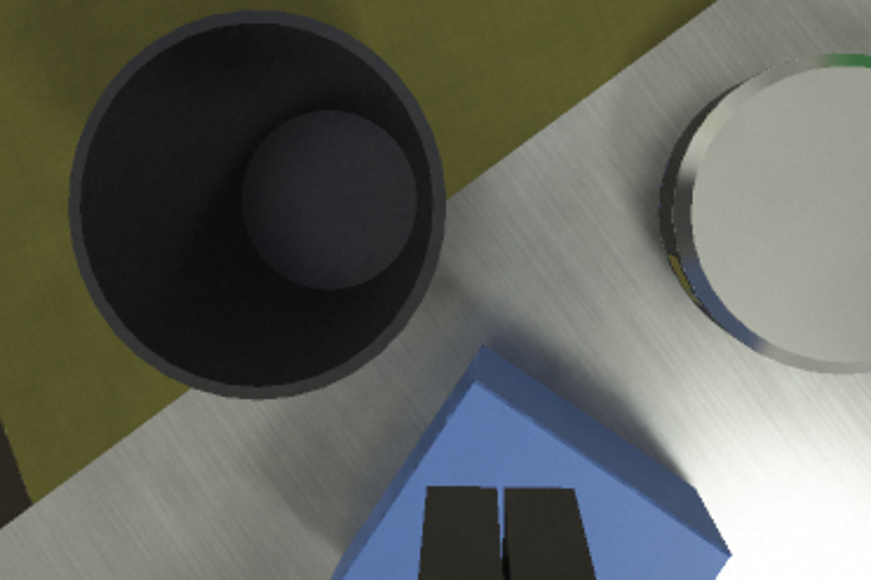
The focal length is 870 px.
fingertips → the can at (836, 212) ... 14.9 cm.
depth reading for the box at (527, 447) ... 22.1 cm.
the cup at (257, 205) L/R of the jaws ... Left.
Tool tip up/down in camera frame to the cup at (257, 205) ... Up.
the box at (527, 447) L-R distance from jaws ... Right: 1.1 cm.
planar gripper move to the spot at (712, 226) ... Right: 6.0 cm, up: 2.3 cm.
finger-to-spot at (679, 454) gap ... 16.1 cm.
